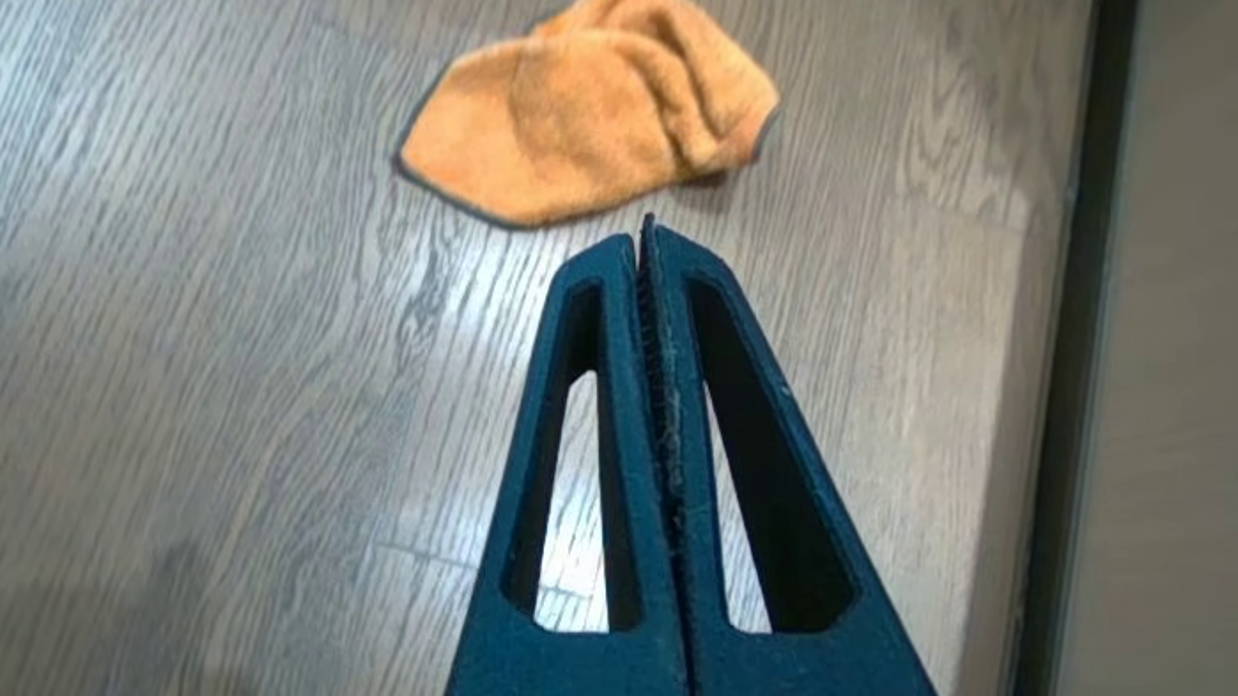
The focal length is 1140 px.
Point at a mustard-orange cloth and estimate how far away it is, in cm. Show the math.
Location: (610, 107)
Opposite edges: (399, 161), (743, 50)
Span in the image = sqrt((743 - 399)^2 + (161 - 50)^2) = 361 px
Real span ≈ 22.1 cm
Depth = focal length * real span / span in the image = 1140 * 22.1 / 361 = 69.8 cm
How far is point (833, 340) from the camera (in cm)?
70.4
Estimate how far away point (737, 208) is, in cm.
71.8
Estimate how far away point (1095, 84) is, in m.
0.76
